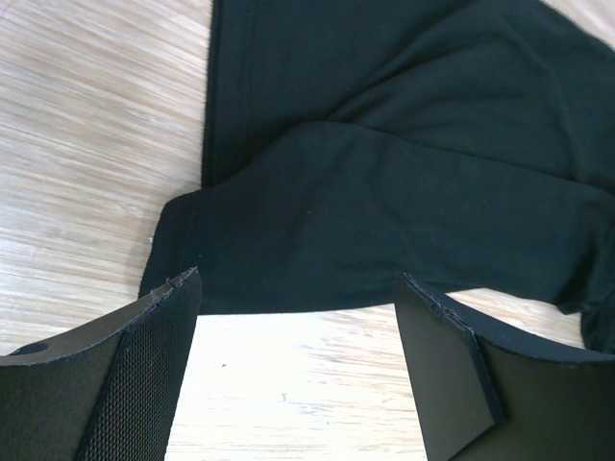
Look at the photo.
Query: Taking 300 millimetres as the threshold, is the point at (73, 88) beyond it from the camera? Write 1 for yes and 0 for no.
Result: 0
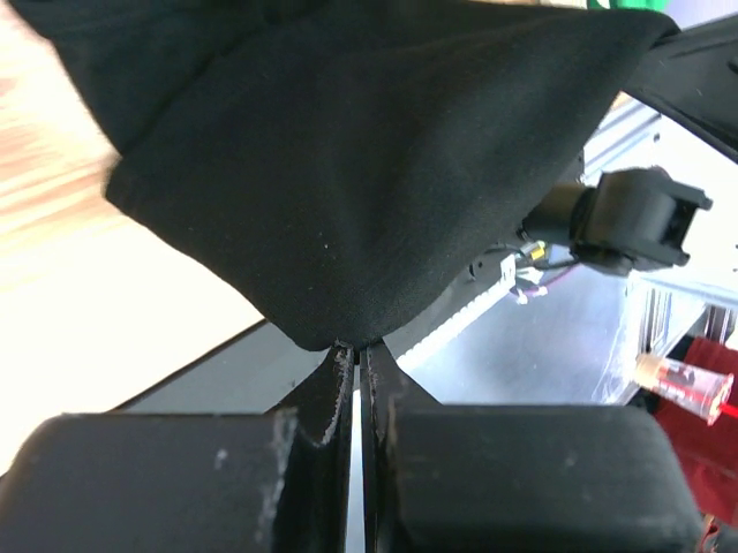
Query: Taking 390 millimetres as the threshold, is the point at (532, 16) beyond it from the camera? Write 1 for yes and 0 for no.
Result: 0
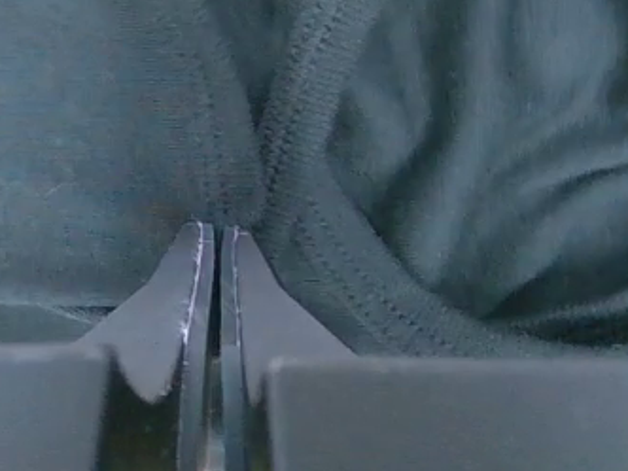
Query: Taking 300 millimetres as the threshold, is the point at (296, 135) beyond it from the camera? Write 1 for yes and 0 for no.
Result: 0
